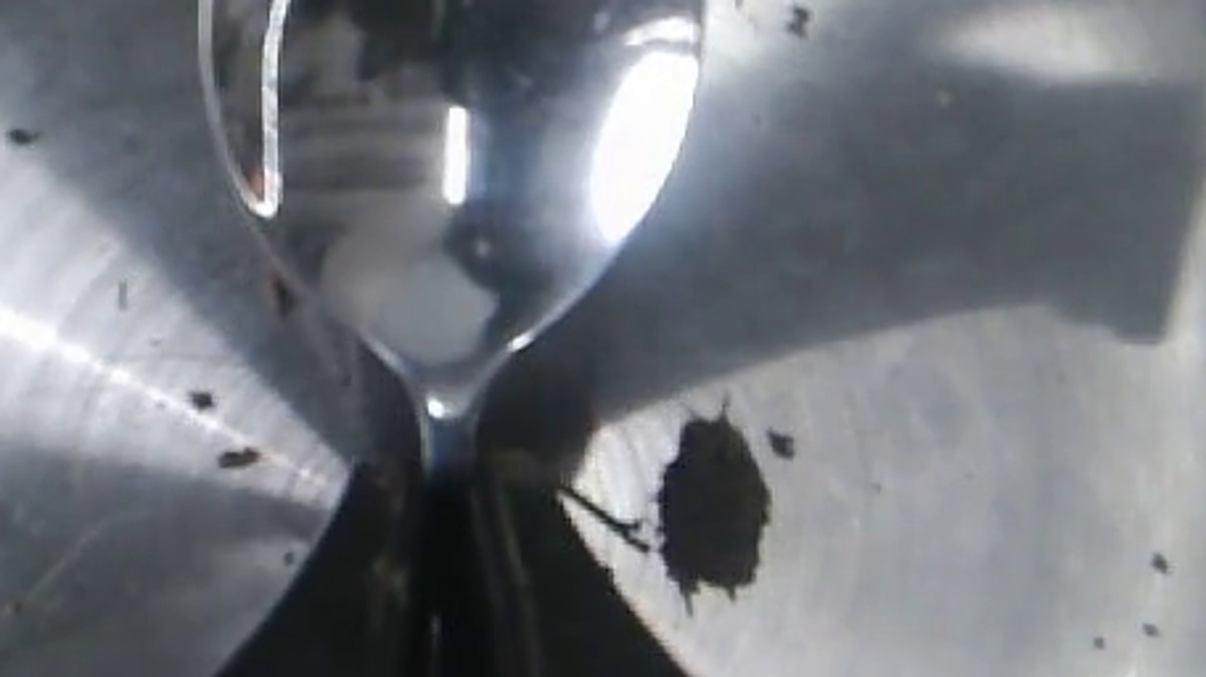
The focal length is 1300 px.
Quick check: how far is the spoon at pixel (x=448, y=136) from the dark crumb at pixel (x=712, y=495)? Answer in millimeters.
Straight line: 51 millimeters.
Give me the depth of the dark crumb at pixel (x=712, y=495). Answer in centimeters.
Somewhere near 13.1 centimeters.
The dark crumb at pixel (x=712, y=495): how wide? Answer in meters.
I'd estimate 0.011 meters.
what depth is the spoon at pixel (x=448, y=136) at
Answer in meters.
0.106 meters, roughly.
